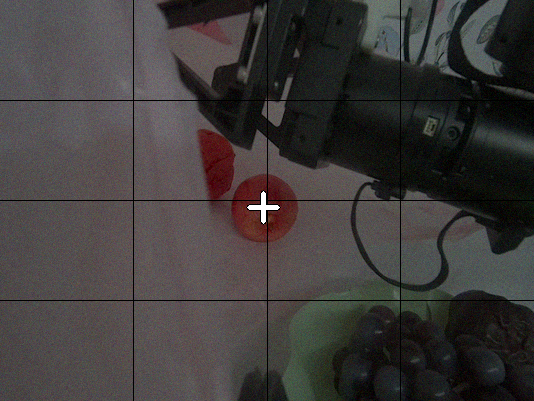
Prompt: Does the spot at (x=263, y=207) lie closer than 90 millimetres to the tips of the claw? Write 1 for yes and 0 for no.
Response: 0

